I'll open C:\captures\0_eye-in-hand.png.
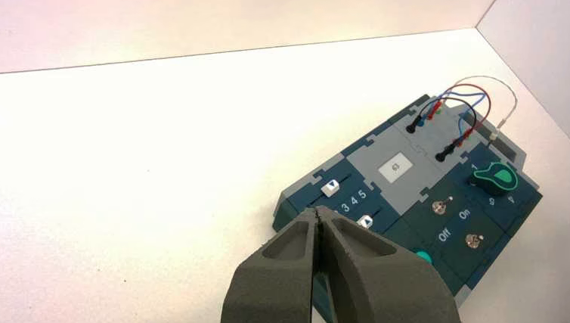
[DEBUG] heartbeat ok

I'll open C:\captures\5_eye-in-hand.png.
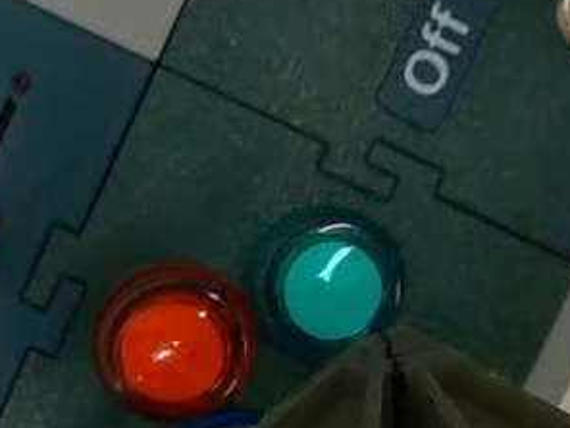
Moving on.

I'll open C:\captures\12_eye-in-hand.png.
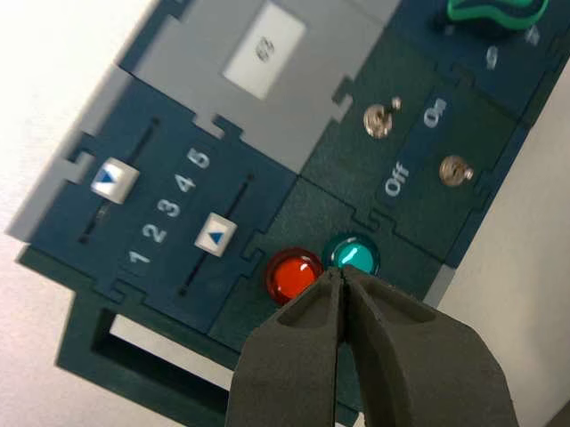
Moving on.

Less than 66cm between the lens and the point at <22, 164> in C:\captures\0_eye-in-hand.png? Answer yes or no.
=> yes
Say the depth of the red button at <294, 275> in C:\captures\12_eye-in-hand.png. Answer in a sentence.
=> The red button at <294, 275> in C:\captures\12_eye-in-hand.png is at a depth of 21cm.
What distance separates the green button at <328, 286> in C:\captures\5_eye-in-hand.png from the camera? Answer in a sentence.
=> The green button at <328, 286> in C:\captures\5_eye-in-hand.png appears at a camera distance of 17cm.
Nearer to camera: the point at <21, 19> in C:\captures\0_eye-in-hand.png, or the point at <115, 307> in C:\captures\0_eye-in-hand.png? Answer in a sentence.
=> Depth-wise, of the point at <21, 19> in C:\captures\0_eye-in-hand.png and the point at <115, 307> in C:\captures\0_eye-in-hand.png, the nearer is the point at <115, 307> in C:\captures\0_eye-in-hand.png.
